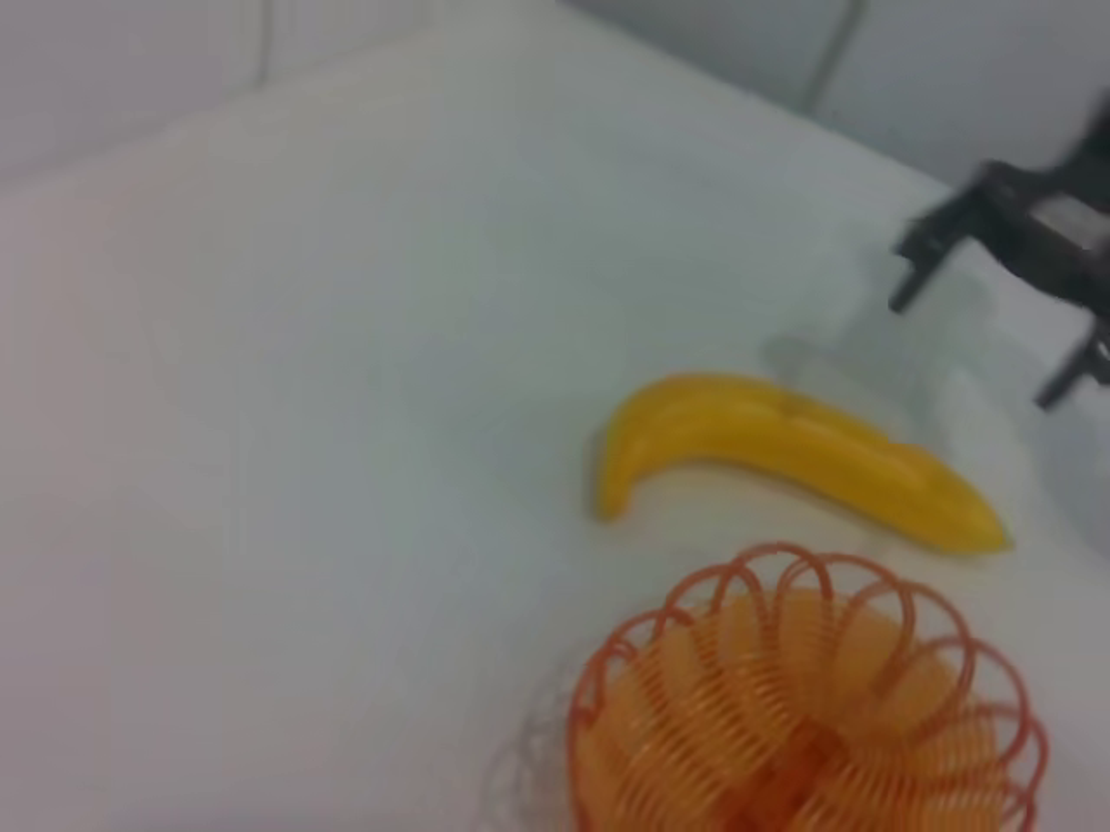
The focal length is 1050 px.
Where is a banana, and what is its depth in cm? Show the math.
Position in the image: (737, 420)
Edge pixels: (604, 441), (958, 475)
Apparent size = √((958 - 604)² + (475 - 441)²) = 356 px
Actual size ≈ 16.2 cm
Distance from the camera = focal length · actual size / apparent size = 1050 · 16.2 / 356 = 47.8 cm
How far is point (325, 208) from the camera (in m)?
0.573
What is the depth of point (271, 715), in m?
0.340
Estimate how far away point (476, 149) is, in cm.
66.9
